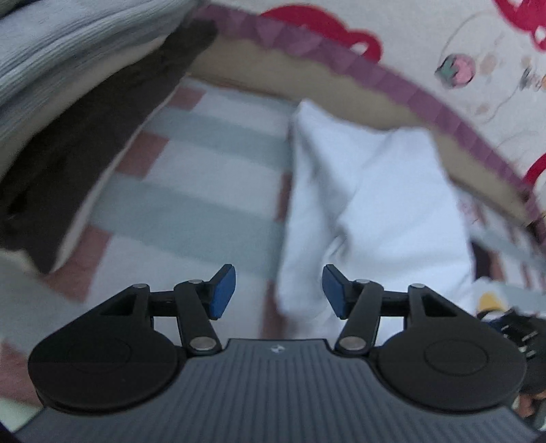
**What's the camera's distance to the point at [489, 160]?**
399 mm.

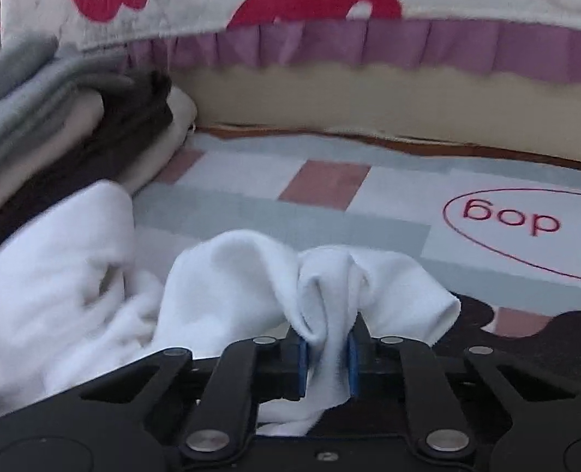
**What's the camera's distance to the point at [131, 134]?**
406 mm.

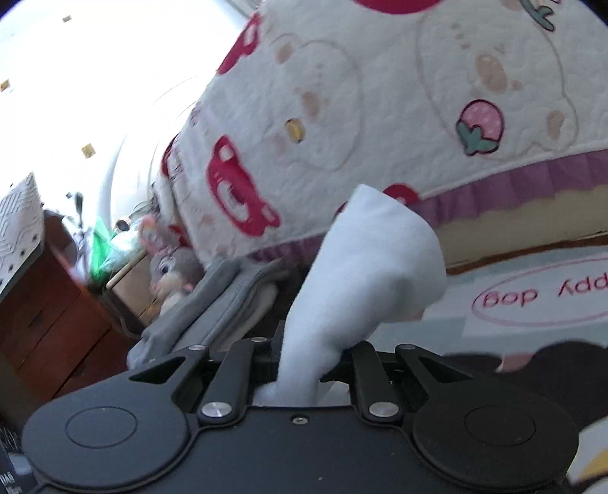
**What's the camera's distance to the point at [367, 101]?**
330 mm.

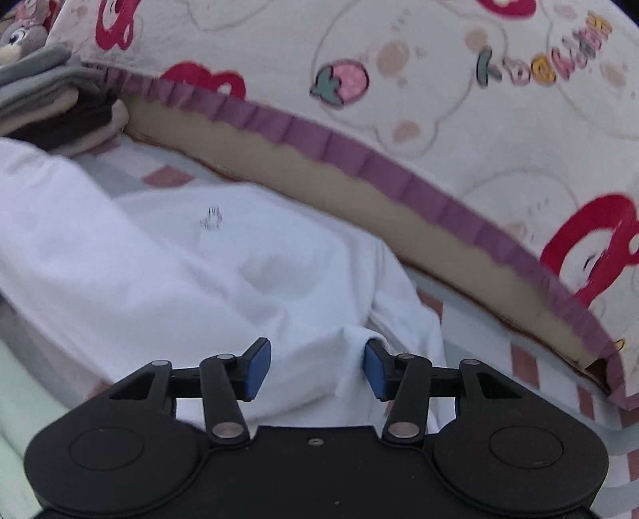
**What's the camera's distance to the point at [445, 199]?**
387 mm.

